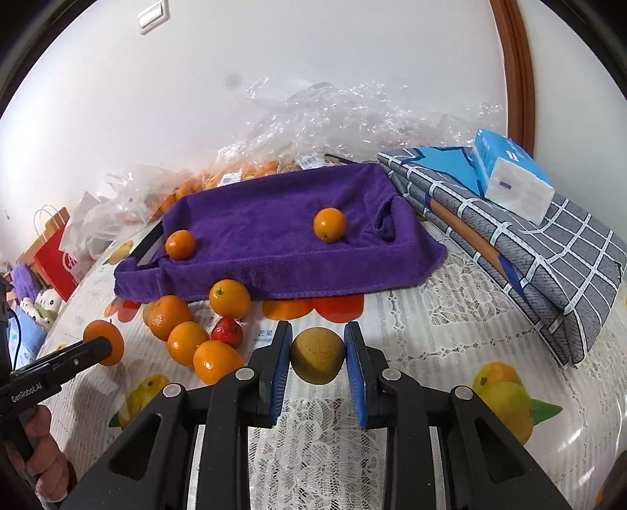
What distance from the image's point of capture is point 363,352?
0.304ft

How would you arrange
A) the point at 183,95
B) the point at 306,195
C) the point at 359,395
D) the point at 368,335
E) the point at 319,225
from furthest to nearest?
the point at 183,95
the point at 306,195
the point at 319,225
the point at 368,335
the point at 359,395

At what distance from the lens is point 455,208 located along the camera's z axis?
191 millimetres

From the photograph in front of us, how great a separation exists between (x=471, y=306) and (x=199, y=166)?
1.932 ft

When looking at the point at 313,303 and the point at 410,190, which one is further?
the point at 410,190

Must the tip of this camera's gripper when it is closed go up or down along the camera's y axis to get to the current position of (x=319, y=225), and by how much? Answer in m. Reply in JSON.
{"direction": "up", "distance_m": 0.076}

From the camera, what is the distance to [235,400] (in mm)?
65

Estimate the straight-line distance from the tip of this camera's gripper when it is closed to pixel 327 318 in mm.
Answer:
49

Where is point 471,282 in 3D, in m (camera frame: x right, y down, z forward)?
(0.130, 0.013, 0.174)

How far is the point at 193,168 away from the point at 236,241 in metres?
0.364

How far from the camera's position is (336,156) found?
1.209 feet

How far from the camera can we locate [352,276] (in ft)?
0.589

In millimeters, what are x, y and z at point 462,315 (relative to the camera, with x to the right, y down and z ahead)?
(107, 35, 154)

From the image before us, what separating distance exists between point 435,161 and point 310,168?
0.181 m

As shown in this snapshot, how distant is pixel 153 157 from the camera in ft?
1.548

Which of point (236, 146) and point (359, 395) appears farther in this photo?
point (236, 146)

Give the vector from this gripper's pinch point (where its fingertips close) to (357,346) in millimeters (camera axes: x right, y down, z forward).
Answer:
(15, -3, -32)

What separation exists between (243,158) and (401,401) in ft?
1.590

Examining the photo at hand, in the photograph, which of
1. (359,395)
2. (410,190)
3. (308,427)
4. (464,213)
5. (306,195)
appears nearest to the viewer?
(359,395)

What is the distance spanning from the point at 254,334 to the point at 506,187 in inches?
11.54

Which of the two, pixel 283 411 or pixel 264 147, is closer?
pixel 283 411

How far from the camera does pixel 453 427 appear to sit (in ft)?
0.180

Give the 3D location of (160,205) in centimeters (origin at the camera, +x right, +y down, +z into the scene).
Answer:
(-30.6, -12.1, 38.5)

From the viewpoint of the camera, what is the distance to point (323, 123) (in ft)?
1.301

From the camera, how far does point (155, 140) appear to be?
1.457ft

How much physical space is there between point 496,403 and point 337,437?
9.9cm

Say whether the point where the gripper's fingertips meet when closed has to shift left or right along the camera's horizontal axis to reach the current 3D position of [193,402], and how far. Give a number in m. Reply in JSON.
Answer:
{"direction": "left", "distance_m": 0.044}
